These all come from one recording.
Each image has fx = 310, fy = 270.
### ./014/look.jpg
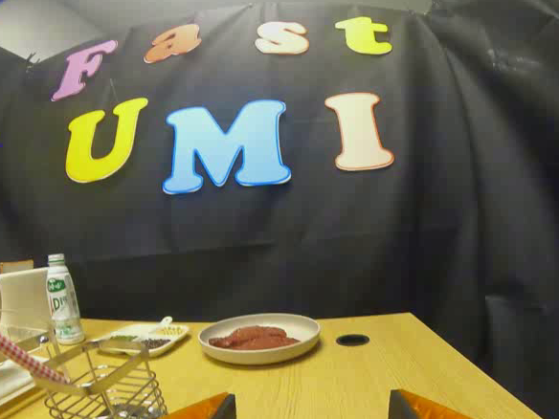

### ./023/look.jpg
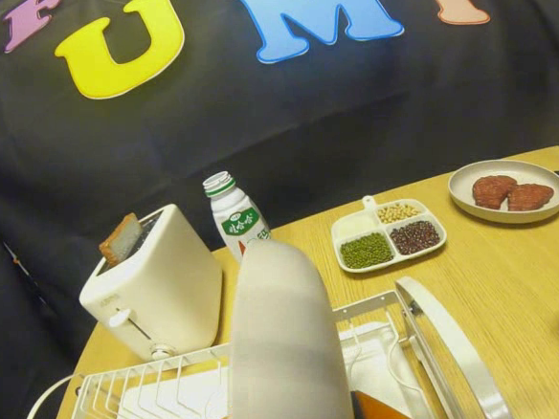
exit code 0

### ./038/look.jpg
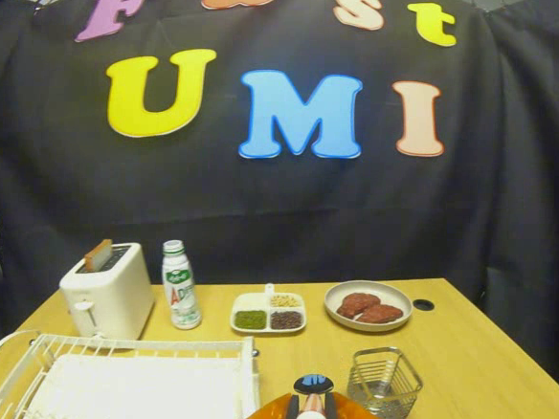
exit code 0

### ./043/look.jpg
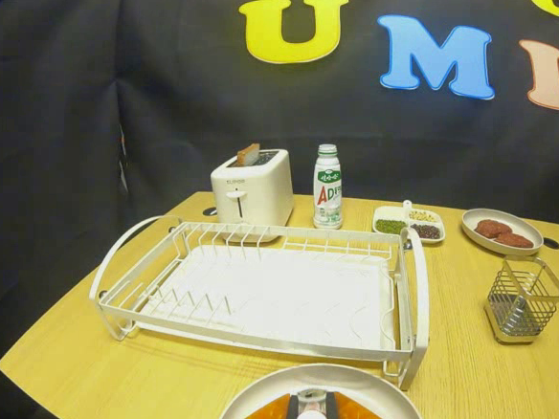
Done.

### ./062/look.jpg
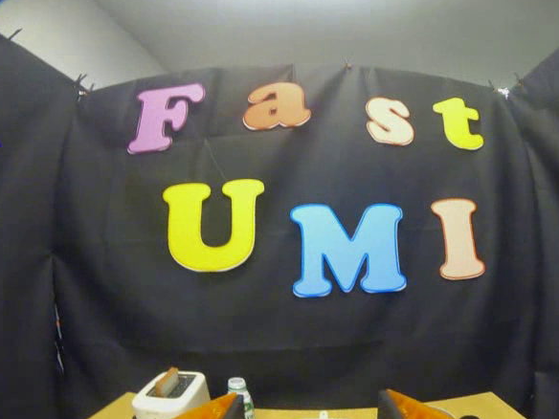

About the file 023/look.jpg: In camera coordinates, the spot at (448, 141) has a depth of 0.664 metres.
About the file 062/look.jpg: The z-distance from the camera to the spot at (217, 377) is 0.780 metres.
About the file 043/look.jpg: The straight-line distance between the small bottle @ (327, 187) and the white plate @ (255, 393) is 0.453 metres.
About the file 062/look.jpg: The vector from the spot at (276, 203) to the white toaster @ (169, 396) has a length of 0.666 metres.
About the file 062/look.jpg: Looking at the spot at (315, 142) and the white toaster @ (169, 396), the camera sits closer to the white toaster @ (169, 396).
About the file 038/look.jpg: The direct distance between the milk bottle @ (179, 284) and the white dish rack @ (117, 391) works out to 0.248 metres.
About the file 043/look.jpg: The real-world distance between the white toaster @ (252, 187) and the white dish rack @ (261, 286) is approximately 0.206 metres.
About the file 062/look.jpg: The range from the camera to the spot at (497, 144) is 1.009 metres.
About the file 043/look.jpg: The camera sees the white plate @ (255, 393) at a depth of 0.237 metres.
